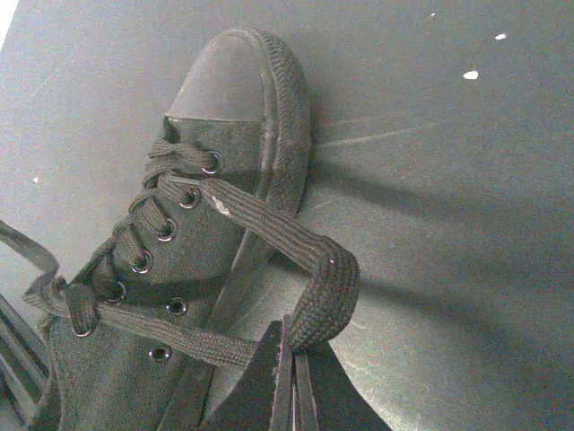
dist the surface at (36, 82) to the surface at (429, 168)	43.2 cm
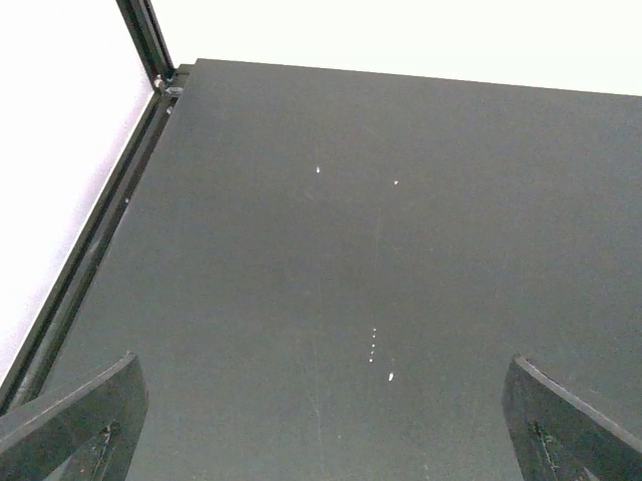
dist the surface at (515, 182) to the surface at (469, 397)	23.9 cm
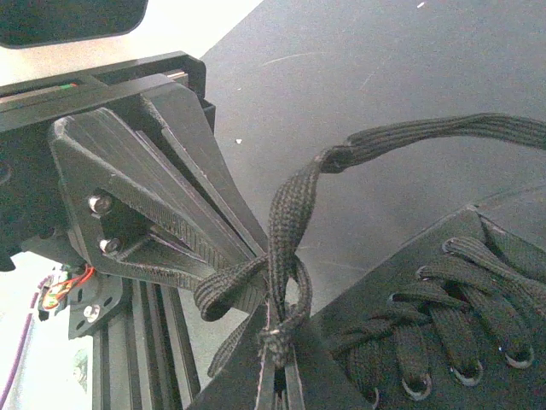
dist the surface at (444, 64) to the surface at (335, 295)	18.5 cm
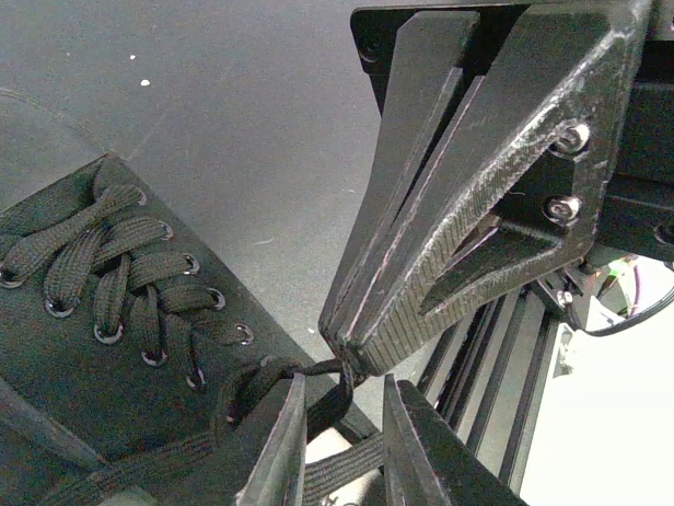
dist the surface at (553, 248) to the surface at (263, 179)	18.0 cm
